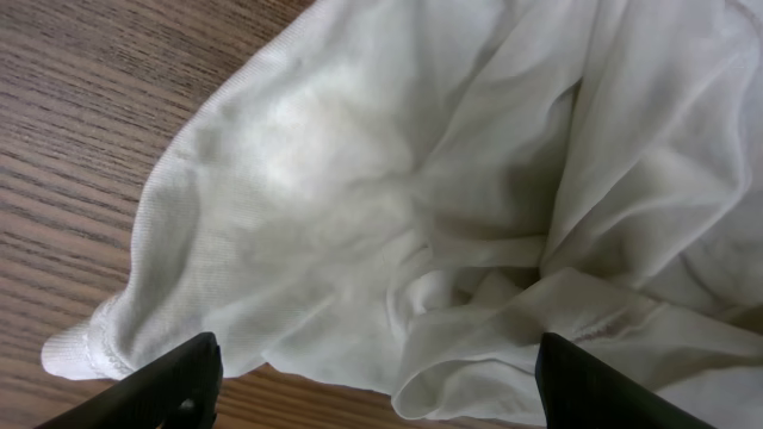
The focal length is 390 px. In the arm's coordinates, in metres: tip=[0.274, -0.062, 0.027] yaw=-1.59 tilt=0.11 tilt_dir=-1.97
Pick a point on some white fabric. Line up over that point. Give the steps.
White fabric: at (459, 180)
Where the gripper would land: (369, 278)
Error right in the picture: about 0.024 m
Error up in the picture: about 0.033 m
Picture right, in the arm's axes = (cos(yaw), sin(yaw)) = (cos(-1.59), sin(-1.59)) = (-0.019, -1.000)
Picture up, in the arm's axes = (-sin(yaw), cos(yaw)) = (1.000, -0.019)
Move = error right * picture right + error up * picture up = 0.024 * (-0.019, -1.000) + 0.033 * (1.000, -0.019) = (0.033, -0.025) m
Target = tip + move = (0.274, -0.062) + (0.033, -0.025) = (0.307, -0.087) m
Distance to move = sqrt(0.033^2 + (-0.025)^2) = 0.041 m
Lined up before the move (within 0.02 m)? 0.041 >= 0.02, so no
